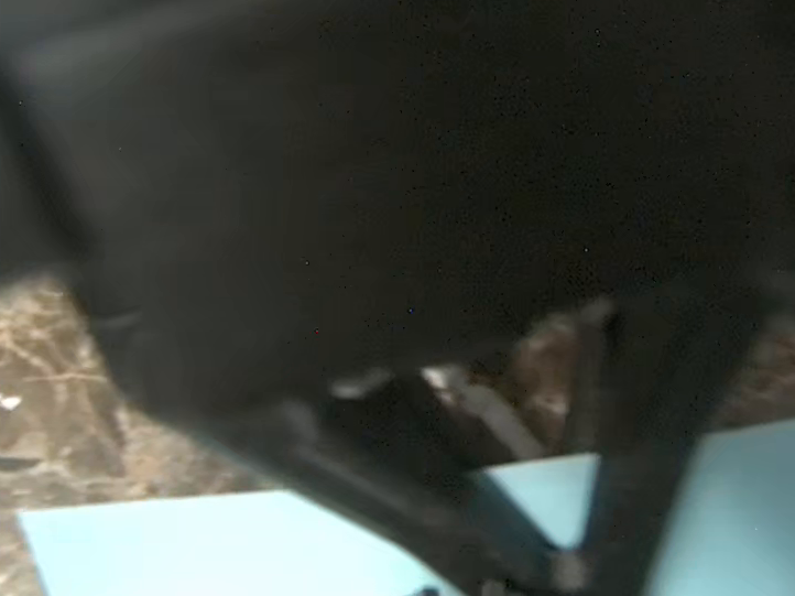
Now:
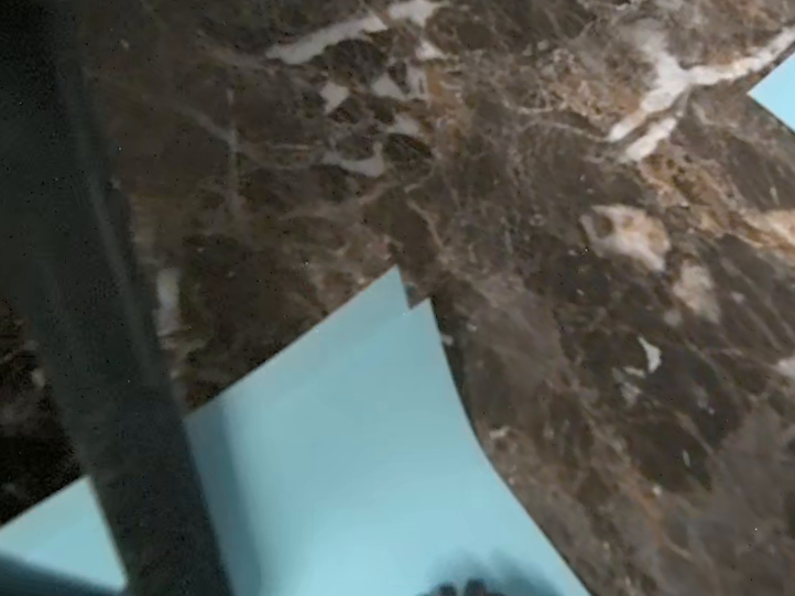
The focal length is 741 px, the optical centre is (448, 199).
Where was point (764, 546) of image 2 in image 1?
out of view
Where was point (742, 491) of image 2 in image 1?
out of view
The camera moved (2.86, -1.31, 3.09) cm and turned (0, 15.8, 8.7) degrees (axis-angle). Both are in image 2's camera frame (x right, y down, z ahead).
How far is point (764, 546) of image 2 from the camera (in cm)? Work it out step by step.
Same point in image 1: out of view, so can't triangulate
Depth by eye ≈ 11.3 cm
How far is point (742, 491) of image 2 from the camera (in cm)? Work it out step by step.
Same point in image 1: out of view, so can't triangulate
Depth by eye ≈ 11.7 cm
